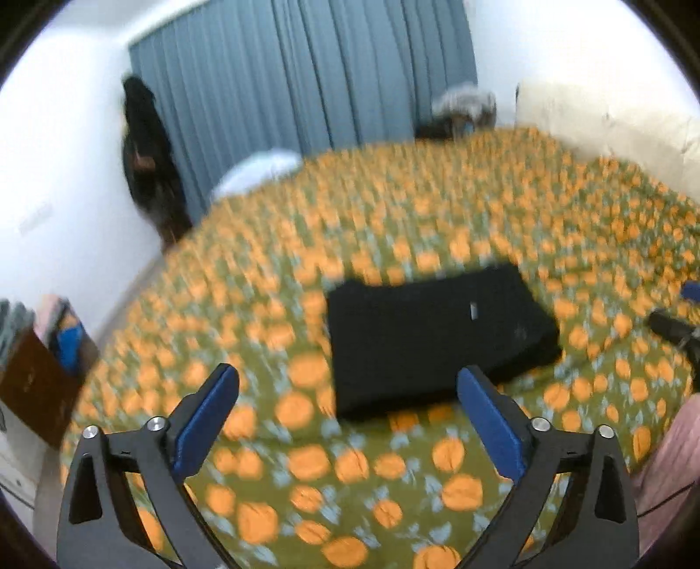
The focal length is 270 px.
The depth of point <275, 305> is 18.7 inches.
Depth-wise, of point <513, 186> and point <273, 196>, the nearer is point <513, 186>.
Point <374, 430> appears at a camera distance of 10.7 inches.
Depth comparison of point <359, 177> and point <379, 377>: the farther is point <359, 177>.
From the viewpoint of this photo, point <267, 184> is 47.5 inches away.
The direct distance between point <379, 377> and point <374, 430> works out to 2.4 inches.
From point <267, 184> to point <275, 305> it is 37.0 inches.
